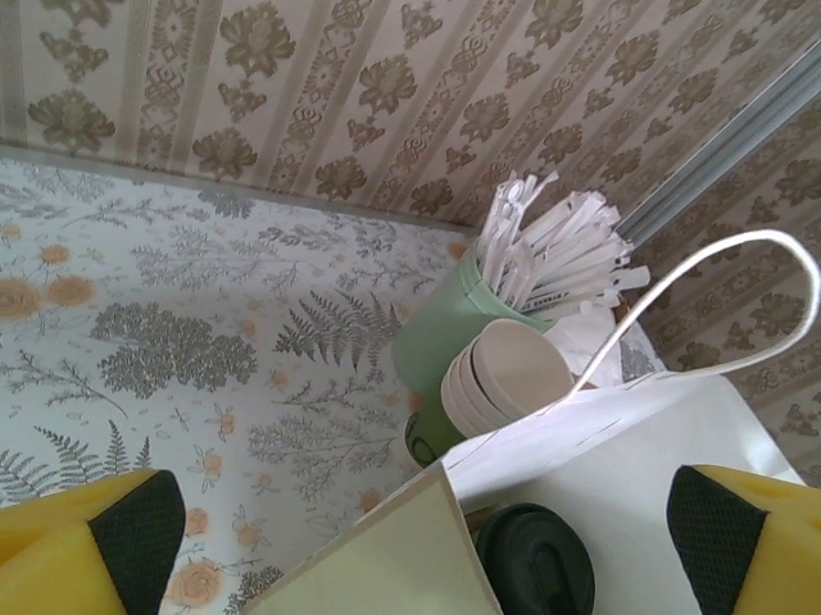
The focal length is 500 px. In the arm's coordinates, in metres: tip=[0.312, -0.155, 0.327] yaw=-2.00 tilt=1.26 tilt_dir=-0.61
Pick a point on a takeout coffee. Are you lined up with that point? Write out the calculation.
Takeout coffee: at (533, 561)
Going straight down, the gripper lands: below the image
Error right in the image ≈ 0.181 m
Error up in the image ≈ 0.060 m
Image right, in the arm's axes = (cos(yaw), sin(yaw)) = (cos(-2.00), sin(-2.00)) = (-0.416, -0.909)
Image up, in the arm's axes = (-sin(yaw), cos(yaw)) = (0.909, -0.416)
Move = error right × image right + error up × image up = 0.181 × (-0.416, -0.909) + 0.060 × (0.909, -0.416) = (-0.021, -0.189) m
Target = tip + move = (0.312, -0.155) + (-0.021, -0.189) = (0.291, -0.344) m
Length of the move = √((-0.021)² + (-0.189)²) = 0.190 m
Lined up (within 0.02 m)? 0.190 ≥ 0.02, so no
